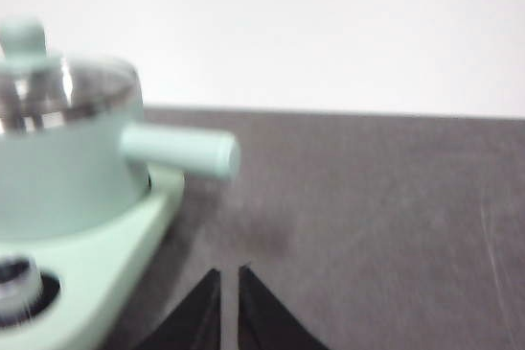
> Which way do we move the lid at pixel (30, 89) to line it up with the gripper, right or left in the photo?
right
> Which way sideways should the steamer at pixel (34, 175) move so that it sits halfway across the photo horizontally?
right
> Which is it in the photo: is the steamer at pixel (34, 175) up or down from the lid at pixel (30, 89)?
down
